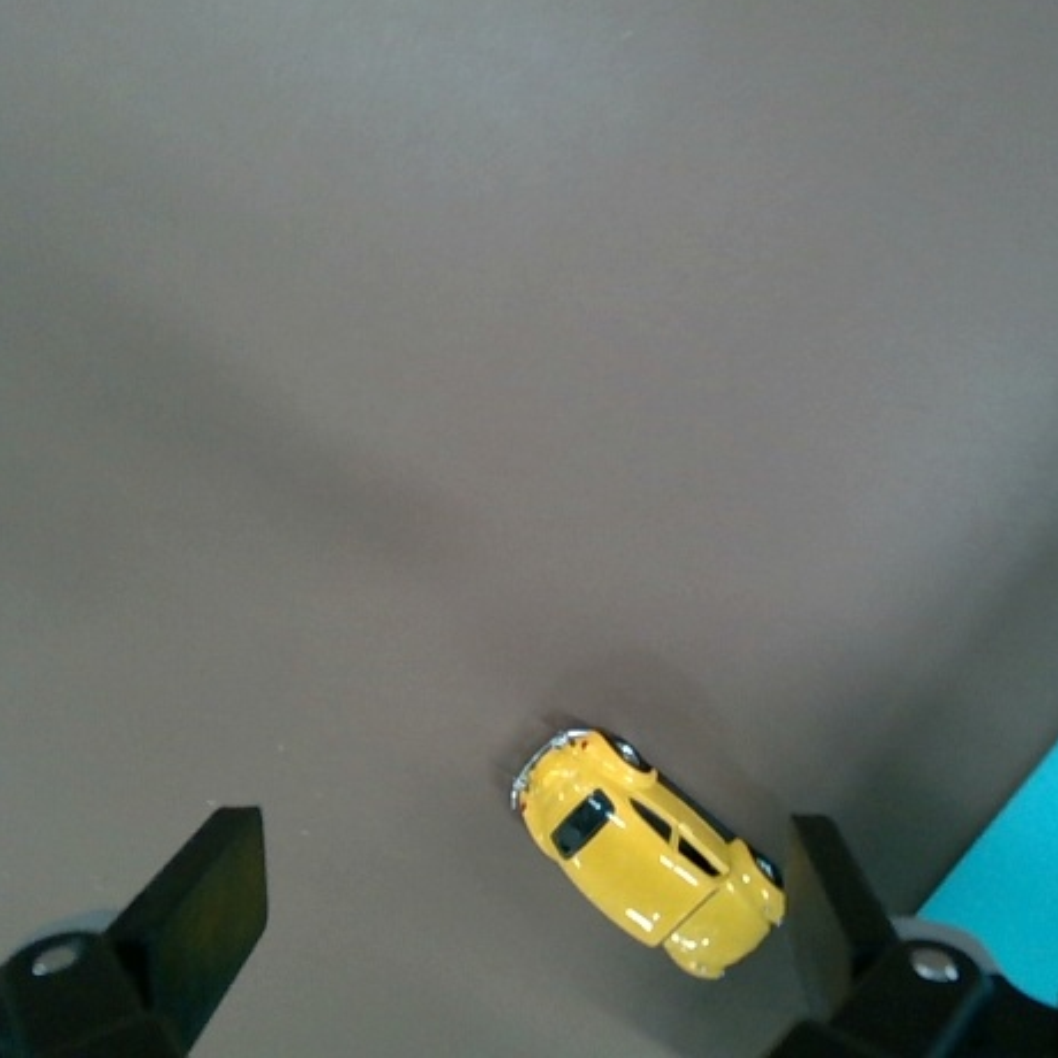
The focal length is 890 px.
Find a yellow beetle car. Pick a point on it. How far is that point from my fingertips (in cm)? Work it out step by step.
Where the fingertips would meet: at (533, 833), depth ≈ 16.4 cm
Yellow beetle car: at (647, 849), depth ≈ 30.4 cm
Forward = object depth - fingertip depth = 30.4 - 16.4 = 14.0 cm
Right of the fingertips ≈ 3.0 cm
Down from the fingertips ≈ 5.7 cm
Straight-line distance = √(forward² + right² + down²) = √(14.0² + 3.0² + 5.7²) = 15.4 cm
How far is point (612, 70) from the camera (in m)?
0.288
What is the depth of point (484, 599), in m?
0.321
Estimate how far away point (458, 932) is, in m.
0.347
